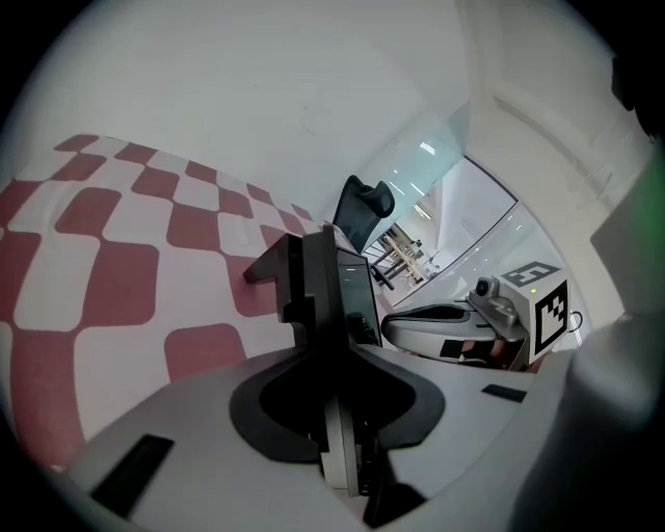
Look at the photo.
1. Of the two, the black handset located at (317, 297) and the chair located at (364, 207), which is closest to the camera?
the black handset
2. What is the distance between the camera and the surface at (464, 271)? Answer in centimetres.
around 152.4 cm
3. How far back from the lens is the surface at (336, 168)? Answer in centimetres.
around 103.3 cm
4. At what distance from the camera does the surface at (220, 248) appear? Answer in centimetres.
around 17.1 cm
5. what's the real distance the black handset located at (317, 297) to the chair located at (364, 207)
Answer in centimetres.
around 102.4 cm
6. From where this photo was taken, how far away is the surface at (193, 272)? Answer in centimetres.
around 12.8 cm
